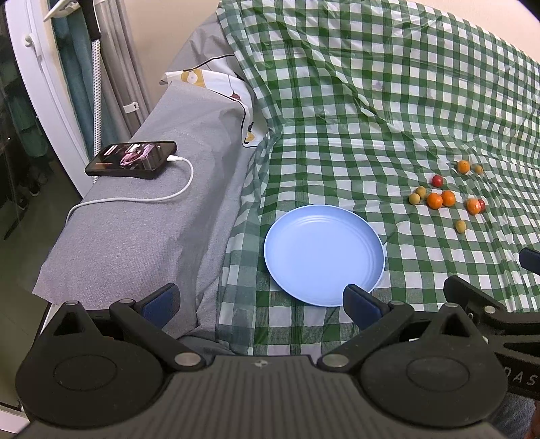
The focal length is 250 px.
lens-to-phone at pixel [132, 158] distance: 0.332 m
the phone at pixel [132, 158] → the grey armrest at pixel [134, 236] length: 0.137 m
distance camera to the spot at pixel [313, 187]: 0.496 m
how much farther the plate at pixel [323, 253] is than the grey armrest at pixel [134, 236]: 0.135 m
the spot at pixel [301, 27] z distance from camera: 0.509 m
